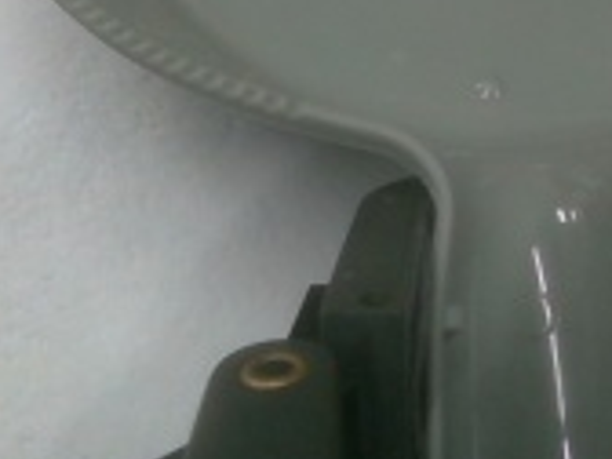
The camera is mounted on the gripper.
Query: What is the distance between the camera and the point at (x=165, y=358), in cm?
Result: 13.9 cm
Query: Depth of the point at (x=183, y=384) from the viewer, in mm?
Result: 136 mm
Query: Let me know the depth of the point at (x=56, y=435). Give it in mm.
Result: 136 mm
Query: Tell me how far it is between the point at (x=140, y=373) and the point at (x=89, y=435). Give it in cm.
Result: 1.2 cm
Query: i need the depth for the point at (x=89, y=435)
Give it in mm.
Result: 135 mm
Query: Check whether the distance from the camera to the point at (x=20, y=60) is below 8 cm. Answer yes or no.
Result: No
